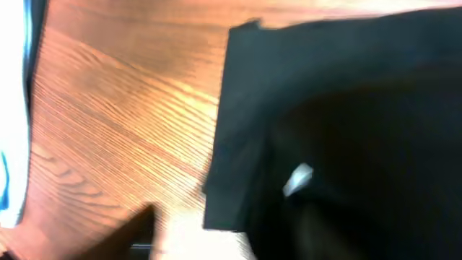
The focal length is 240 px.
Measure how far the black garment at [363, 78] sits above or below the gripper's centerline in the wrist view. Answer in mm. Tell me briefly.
34 millimeters up.

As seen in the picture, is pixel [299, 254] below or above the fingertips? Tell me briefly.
Pixel [299, 254] appears below the fingertips in the picture.

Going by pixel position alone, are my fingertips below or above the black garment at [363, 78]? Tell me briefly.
The fingertips appear below the black garment at [363, 78] in the shot.

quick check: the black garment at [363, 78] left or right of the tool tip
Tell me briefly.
right

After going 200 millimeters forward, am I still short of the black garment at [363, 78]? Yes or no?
no

